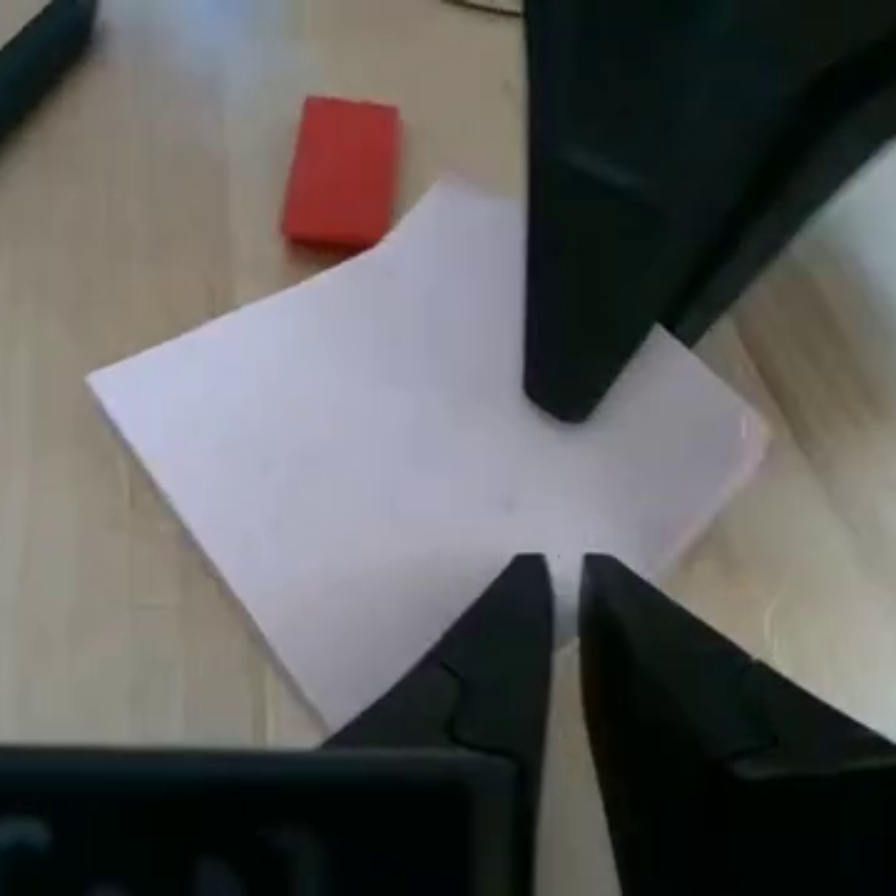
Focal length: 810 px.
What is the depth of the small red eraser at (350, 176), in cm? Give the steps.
Real span ~ 2.2 cm
Edge pixels: (289, 168), (397, 183)
Span in pixels = sqrt((397 - 289)**2 + (183 - 168)**2) = 109 px
Distance = focal length * real span / span in pixels = 810 * 2.2 / 109 = 16.3 cm
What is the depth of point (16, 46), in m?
0.169
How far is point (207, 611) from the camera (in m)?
0.108
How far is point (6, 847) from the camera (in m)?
0.036
